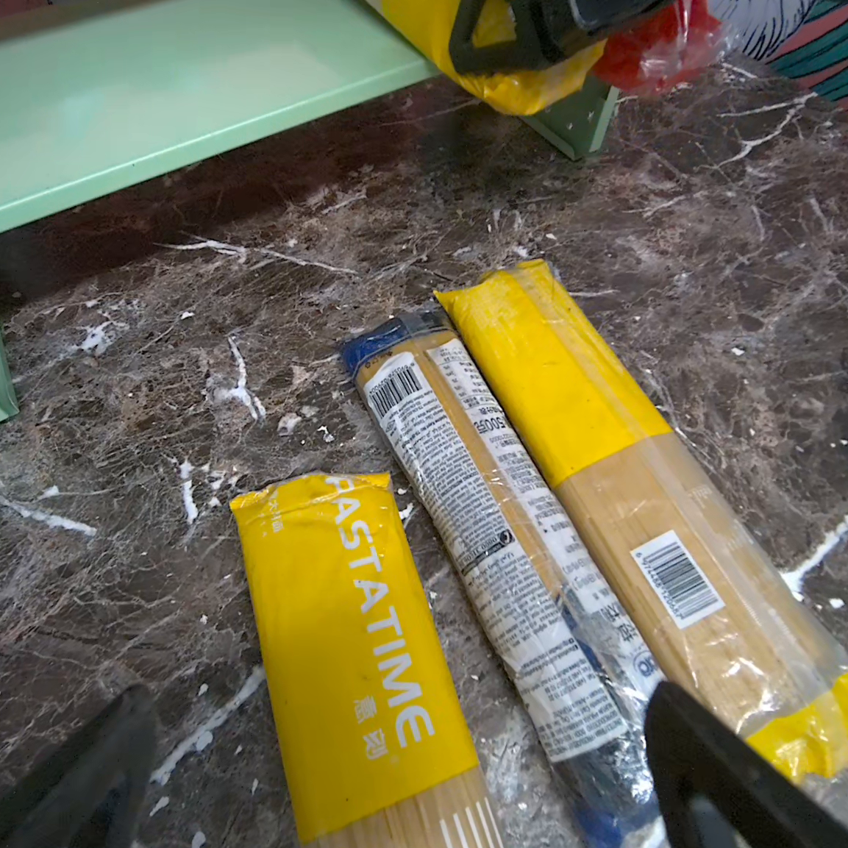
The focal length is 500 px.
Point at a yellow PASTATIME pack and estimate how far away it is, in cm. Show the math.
Position in the image: (354, 649)
Edges: (273, 717), (448, 667)
Span in pixels = sqrt((448 - 273)^2 + (717 - 667)^2) = 182 px
Real span: about 8.1 cm
Distance = focal length * real span / span in pixels = 500 * 8.1 / 182 = 22.3 cm
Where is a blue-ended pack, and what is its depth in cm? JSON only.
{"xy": [493, 490], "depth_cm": 25.8}
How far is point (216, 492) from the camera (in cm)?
29.7
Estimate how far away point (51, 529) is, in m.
0.286
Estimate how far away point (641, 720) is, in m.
0.205
